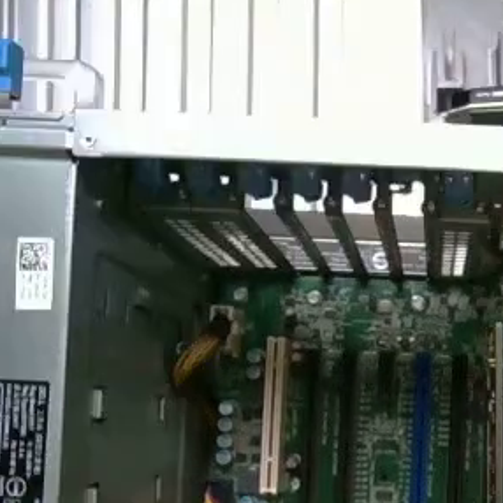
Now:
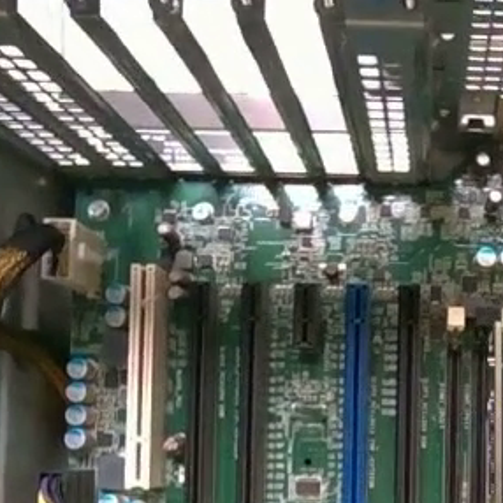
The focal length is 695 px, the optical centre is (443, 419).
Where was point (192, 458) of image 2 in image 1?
[306, 472]
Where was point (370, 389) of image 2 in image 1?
[430, 427]
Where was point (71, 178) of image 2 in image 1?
[220, 272]
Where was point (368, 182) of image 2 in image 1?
[432, 279]
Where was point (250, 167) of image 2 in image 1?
[350, 269]
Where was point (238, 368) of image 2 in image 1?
[338, 410]
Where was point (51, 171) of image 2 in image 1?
[210, 269]
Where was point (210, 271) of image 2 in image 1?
[318, 340]
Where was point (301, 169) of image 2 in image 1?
[386, 271]
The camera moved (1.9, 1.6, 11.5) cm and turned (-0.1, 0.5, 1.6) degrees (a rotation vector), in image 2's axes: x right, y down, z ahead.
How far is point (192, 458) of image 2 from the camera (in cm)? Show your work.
Same point in image 1: (306, 472)
Lens distortion: small
Corrected for the turn = (306, 472) rotated by (0.1, -0.5, -1.6) degrees = (301, 475)
Disparity in x = 301 - 192 = 109 px
Pixels from centre = 301 - 443 = -142 px
Depth = (focal length · move right - pixels from centre · move ahead) / disparity = (695 · 1.9 - (-142) · 11.5) / 109 = (1320.5 - (-1633)) / 109 = 2953.5 / 109 = 27.1 cm
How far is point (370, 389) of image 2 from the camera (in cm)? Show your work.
Same point in image 1: (430, 427)
Lens distortion: small
Corrected for the turn = (430, 427) rotated by (0.1, -0.5, -1.6) degrees = (424, 426)
Disparity in x = 424 - 370 = 54 px
Pixels from centre = 424 - 443 = -19 px
Depth = (focal length · move right - pixels from centre · move ahead) / disparity = (695 · 1.9 - (-19) · 11.5) / 54 = (1320.5 - (-218.5)) / 54 = 1539 / 54 = 28.5 cm
